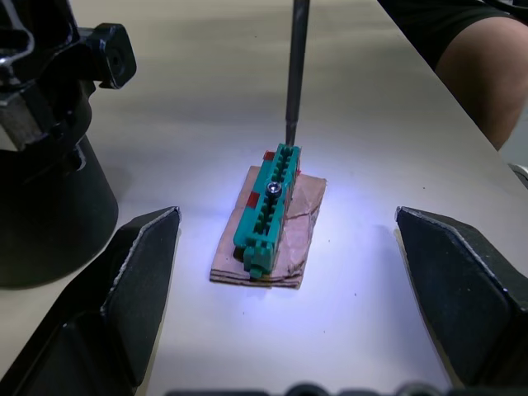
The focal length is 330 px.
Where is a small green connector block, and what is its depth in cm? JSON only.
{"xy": [257, 235], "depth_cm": 9.0}
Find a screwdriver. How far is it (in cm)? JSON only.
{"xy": [294, 74], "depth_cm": 8.1}
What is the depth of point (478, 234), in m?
0.074
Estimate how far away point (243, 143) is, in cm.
14.5
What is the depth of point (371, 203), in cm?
12.0
